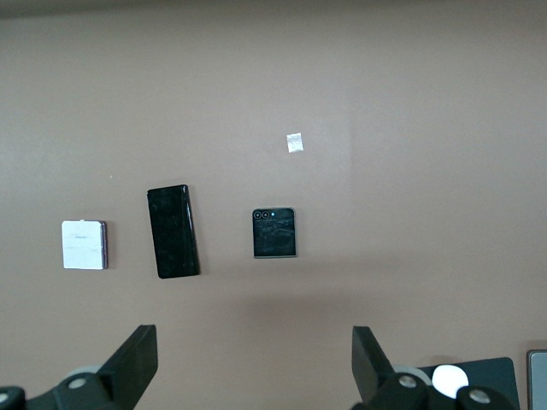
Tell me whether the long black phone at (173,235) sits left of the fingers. Yep
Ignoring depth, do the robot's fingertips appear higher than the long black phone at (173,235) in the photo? Nope
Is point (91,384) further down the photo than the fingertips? Yep
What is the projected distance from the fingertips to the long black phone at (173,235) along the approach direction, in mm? Approx. 407 millimeters
